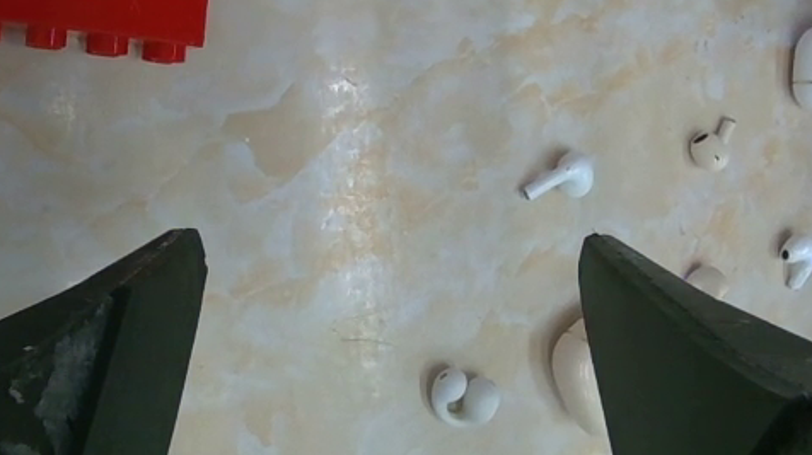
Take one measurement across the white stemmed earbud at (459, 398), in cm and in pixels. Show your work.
Actual size ≈ 2.7 cm
Edges: (431, 389), (496, 411)
Size in pixels = √((496 − 431)² + (411 − 389)²) = 69 px
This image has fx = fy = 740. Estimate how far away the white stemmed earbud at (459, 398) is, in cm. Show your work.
Distance = focal length × actual size ÷ size in pixels = 740 × 2.7 ÷ 69 = 29.0 cm
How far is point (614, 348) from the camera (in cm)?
12.5
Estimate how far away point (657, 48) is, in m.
0.33
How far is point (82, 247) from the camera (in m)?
0.23
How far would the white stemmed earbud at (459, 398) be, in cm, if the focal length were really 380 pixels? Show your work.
Distance = focal length × actual size ÷ size in pixels = 380 × 2.7 ÷ 69 = 14.9 cm
